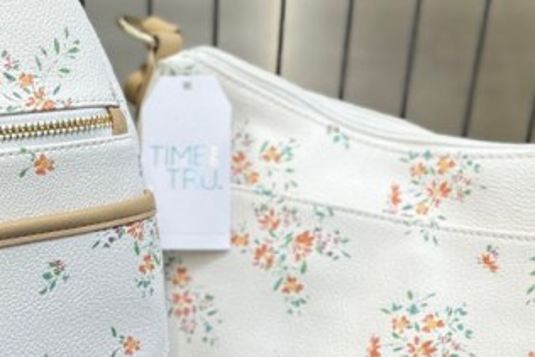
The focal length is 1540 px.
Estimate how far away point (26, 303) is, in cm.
59.6
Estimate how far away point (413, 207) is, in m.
0.648
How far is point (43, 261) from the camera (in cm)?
59.7
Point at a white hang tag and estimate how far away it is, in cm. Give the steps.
Location: (188, 161)
Opposite edges: (182, 76), (197, 247)
Size in pixels = sqrt((197 - 182)^2 + (247 - 76)^2) = 172 px
True size: about 7.5 cm
Distance = focal length * true size / size in pixels = 1540 * 7.5 / 172 = 67.2 cm
